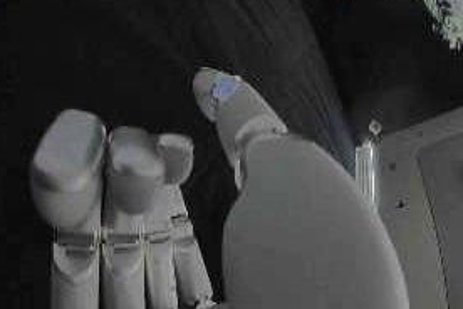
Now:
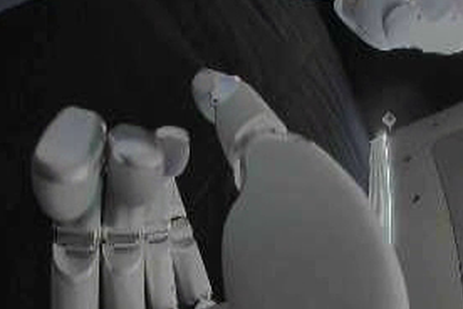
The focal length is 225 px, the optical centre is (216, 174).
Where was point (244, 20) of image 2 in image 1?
[231, 23]
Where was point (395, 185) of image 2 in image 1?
[379, 192]
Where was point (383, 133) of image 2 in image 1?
[369, 141]
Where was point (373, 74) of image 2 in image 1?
[360, 82]
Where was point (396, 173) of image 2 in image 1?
[381, 181]
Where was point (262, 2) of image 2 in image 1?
[250, 6]
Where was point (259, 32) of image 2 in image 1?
[246, 35]
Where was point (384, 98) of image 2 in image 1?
[371, 106]
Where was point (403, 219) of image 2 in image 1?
[387, 225]
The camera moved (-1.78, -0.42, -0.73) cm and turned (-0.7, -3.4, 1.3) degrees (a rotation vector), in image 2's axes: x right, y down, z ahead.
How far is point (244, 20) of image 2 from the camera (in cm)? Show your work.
Same point in image 1: (231, 23)
Lens distortion: too large to triangulate
Estimated depth ≈ 108.3 cm
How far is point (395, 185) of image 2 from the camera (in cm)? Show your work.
Same point in image 1: (379, 192)
Lens distortion: too large to triangulate
Estimated depth ≈ 170.9 cm
